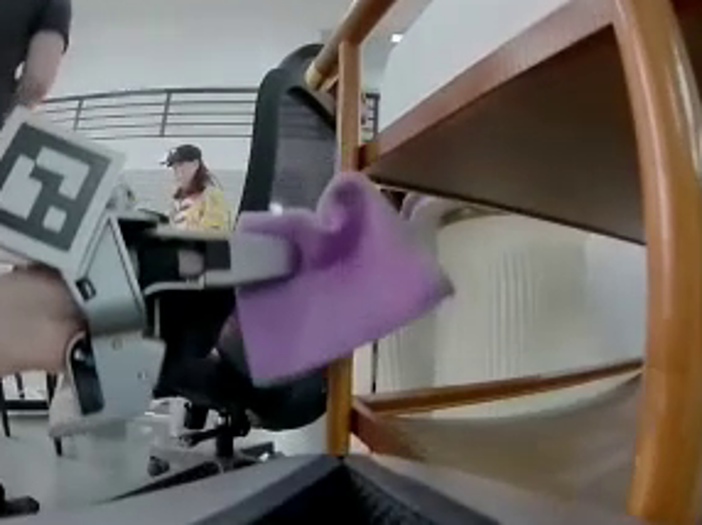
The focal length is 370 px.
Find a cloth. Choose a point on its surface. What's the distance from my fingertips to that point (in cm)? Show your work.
Where the fingertips would meet: pixel (321, 454), depth ≈ 10.7 cm
Cloth: pixel (359, 280), depth ≈ 26.3 cm
Ahead = object depth − fingertip depth = 26.3 − 10.7 = 15.6 cm
Right of the fingertips ≈ 1.8 cm
Down from the fingertips ≈ -5.3 cm
Distance = √(ahead² + right² + down²) = √(15.6² + 1.8² + (-5.3)²) = 16.6 cm
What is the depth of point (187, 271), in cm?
19.5
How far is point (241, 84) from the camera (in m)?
4.716
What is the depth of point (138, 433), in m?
1.317
